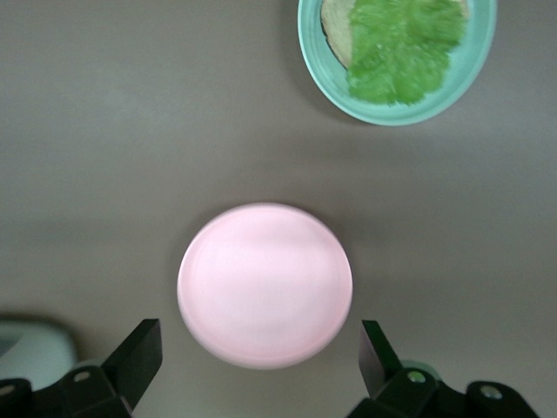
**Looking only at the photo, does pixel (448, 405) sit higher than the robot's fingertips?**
nope

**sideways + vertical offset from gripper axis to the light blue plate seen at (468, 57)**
right 20.7 cm / up 20.9 cm

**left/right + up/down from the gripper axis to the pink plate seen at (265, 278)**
left 0.9 cm / down 3.7 cm

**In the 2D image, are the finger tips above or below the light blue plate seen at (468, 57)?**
below

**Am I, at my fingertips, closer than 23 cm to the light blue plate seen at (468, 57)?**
nope

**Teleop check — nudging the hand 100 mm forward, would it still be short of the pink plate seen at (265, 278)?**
yep

